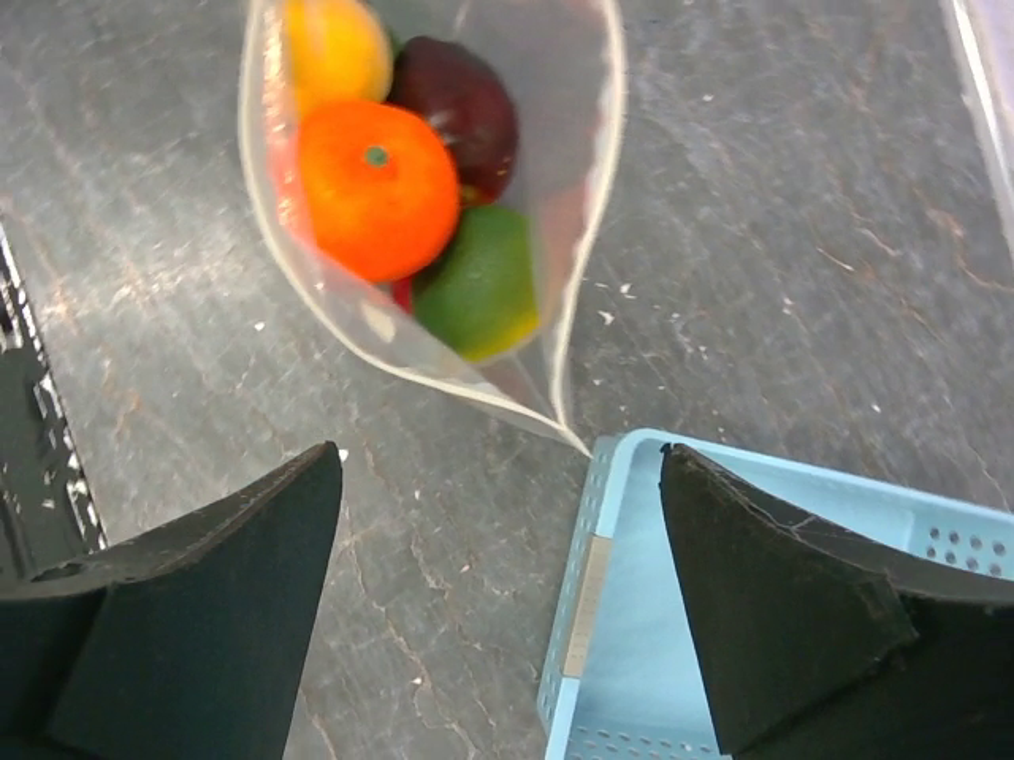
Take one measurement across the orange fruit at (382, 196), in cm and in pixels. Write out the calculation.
Actual span ≈ 7.4 cm
Endpoints: (360, 101), (402, 277)
Apparent span = sqrt((402 - 360)^2 + (277 - 101)^2) = 181 px
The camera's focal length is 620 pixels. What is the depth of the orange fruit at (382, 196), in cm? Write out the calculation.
Depth = focal length * actual span / apparent span = 620 * 7.4 / 181 = 25.3 cm
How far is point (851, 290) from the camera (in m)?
0.472
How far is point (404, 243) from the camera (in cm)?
24.9
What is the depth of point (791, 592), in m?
0.081
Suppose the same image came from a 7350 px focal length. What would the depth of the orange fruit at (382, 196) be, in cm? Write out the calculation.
Depth = focal length * actual span / apparent span = 7350 * 7.4 / 181 = 300.5 cm
